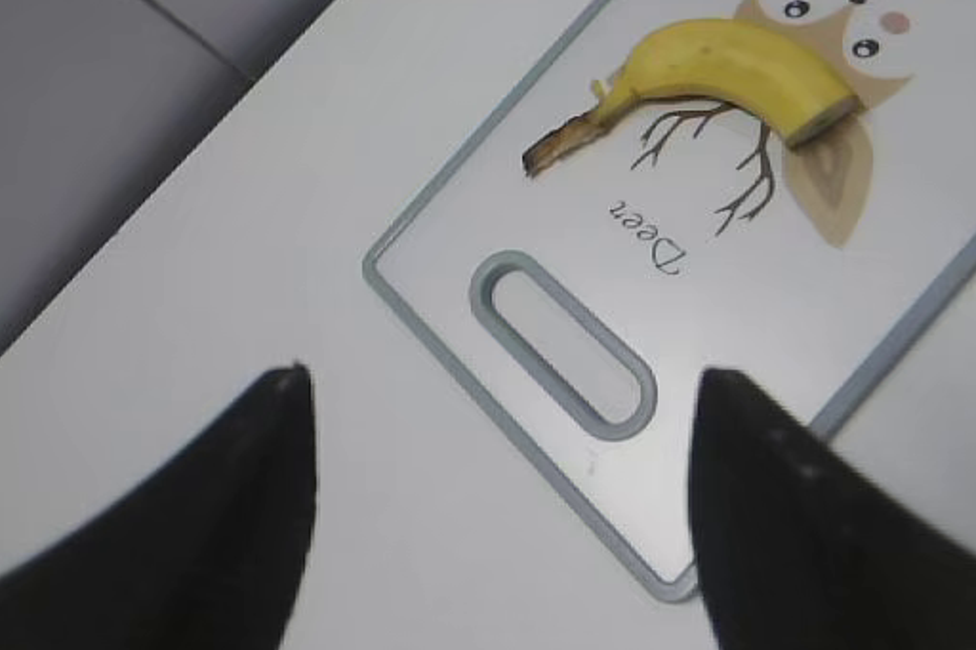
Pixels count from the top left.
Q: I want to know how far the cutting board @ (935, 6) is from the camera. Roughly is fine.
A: 0.43 m
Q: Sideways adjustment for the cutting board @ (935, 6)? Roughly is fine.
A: Right by 0.20 m
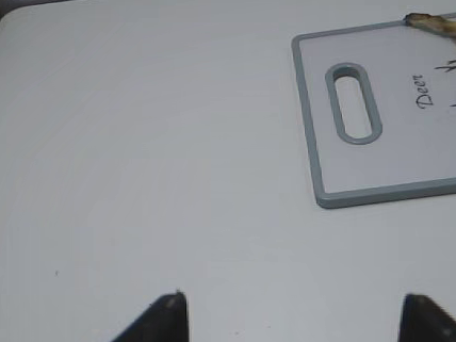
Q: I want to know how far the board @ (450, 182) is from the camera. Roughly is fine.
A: 0.42 m
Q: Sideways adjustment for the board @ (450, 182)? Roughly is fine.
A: Right by 0.13 m
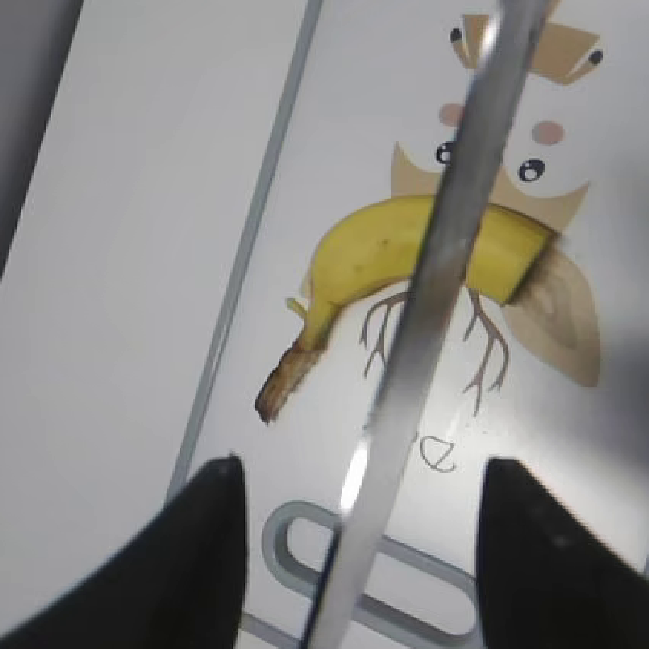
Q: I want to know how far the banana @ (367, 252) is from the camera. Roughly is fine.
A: 0.33 m
